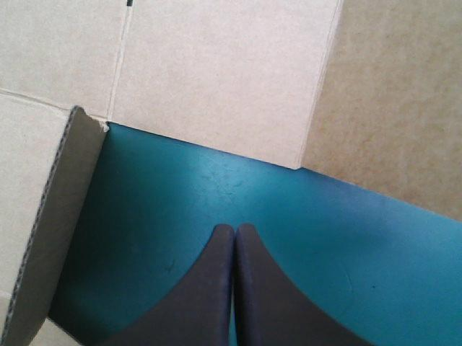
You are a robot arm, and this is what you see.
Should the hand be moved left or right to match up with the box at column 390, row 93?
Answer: Right
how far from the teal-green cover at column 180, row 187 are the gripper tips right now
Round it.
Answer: Approx. 7 centimetres
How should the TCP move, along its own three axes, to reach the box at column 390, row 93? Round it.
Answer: Right: 6 centimetres; up: 5 centimetres; forward: 3 centimetres
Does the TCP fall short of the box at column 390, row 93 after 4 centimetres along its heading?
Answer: No
